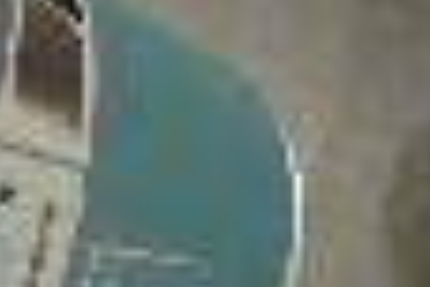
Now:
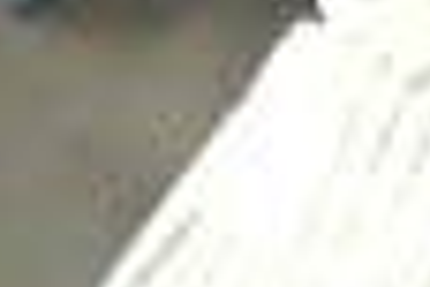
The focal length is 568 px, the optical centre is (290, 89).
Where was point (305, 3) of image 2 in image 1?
out of view
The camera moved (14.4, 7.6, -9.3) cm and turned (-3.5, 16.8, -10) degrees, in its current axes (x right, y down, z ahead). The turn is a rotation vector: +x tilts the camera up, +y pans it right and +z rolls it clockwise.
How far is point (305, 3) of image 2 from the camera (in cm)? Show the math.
Match in image 1: out of view, so can't triangulate
Depth by eye ≈ 20.7 cm
